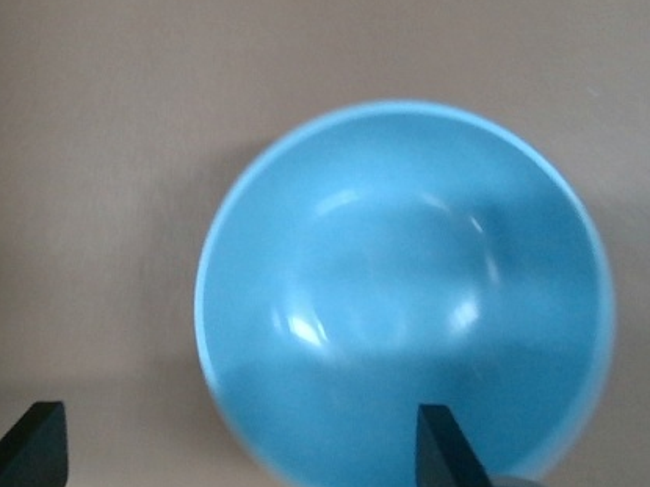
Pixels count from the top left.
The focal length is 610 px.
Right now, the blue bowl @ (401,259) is 10.1 cm from the gripper tips.
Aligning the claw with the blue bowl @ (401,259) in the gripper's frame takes 5.7 cm right and 3.8 cm up.
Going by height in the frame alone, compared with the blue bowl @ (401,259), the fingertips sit lower.
